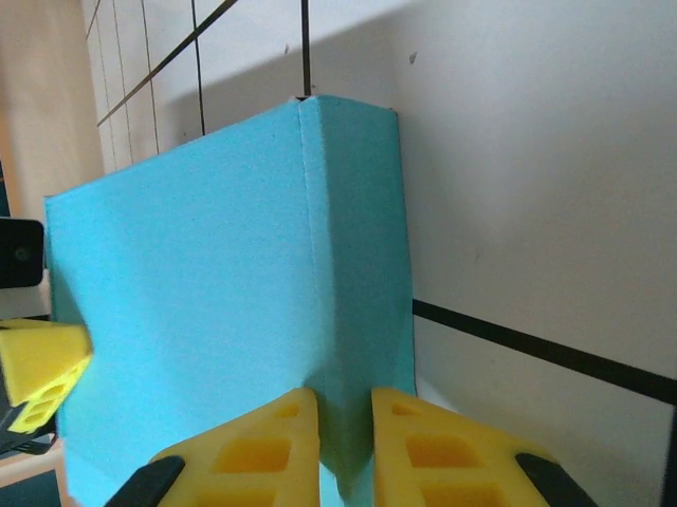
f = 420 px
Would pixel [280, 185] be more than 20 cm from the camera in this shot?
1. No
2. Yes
1
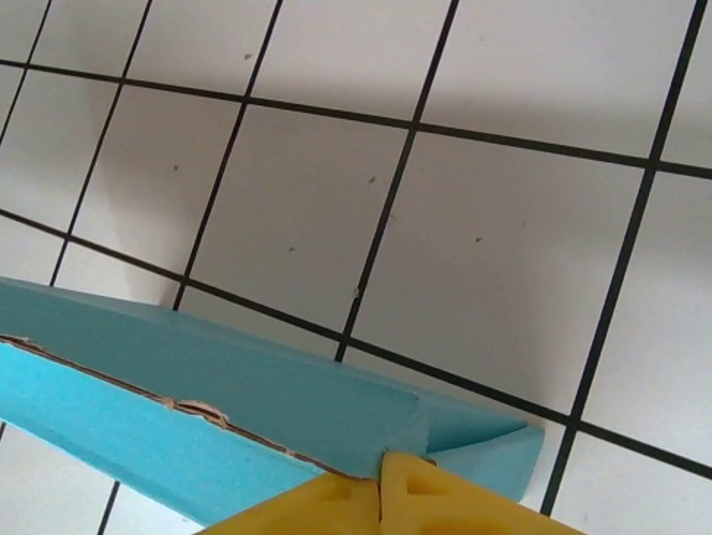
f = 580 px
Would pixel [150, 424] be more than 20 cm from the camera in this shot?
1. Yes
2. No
2
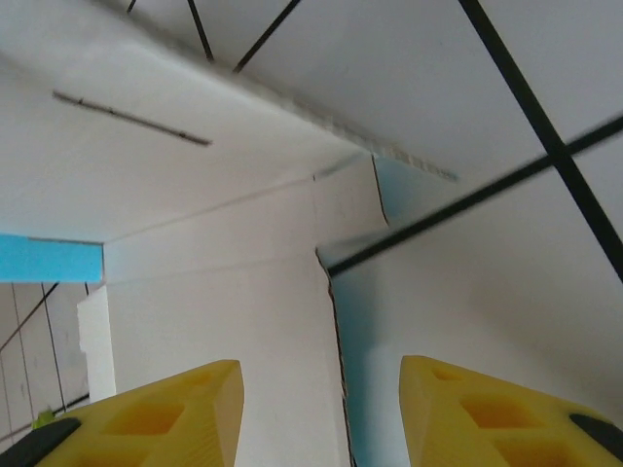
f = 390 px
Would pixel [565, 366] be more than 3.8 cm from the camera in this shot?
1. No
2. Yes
2
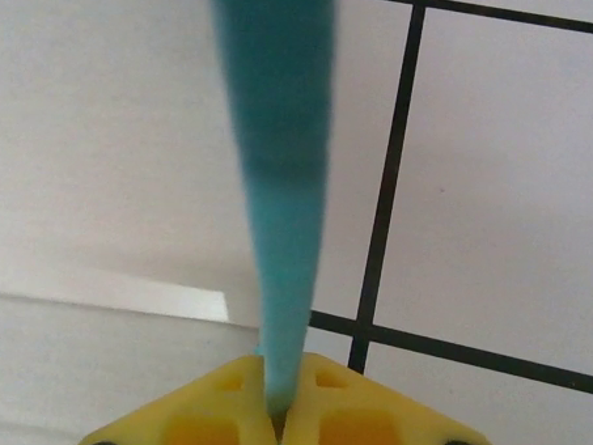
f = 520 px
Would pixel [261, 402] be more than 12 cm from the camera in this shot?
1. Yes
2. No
2
